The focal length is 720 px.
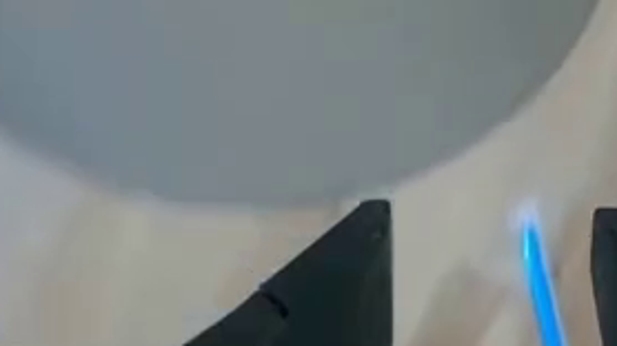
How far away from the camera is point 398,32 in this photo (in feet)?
1.141

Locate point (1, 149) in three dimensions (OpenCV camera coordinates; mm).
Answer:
(-133, -11, 345)

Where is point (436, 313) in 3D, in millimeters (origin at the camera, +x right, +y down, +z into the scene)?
(58, 63, 323)

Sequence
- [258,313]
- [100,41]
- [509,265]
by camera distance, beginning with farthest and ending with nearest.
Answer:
[100,41]
[509,265]
[258,313]

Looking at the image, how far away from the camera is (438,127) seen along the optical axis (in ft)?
1.109

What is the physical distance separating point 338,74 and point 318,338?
0.933 feet

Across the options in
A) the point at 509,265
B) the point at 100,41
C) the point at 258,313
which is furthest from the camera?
the point at 100,41

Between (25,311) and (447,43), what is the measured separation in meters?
0.221

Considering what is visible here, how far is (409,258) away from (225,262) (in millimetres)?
81

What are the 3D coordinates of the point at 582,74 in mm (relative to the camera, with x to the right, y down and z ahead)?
(137, -49, 340)

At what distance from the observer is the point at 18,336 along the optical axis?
0.330 m

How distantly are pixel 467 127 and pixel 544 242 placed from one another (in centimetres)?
6.5

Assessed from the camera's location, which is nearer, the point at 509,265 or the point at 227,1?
the point at 509,265

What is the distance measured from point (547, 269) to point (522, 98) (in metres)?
0.083

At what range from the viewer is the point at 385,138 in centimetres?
33.8

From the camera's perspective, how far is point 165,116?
0.345m

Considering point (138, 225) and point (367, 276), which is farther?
point (138, 225)

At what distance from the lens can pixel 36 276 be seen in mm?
334

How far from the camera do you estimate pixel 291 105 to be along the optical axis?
343 millimetres

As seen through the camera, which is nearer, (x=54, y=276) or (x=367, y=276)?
(x=367, y=276)

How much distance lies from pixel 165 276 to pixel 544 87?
196 millimetres

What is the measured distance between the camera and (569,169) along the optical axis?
0.332m

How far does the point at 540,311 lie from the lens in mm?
317
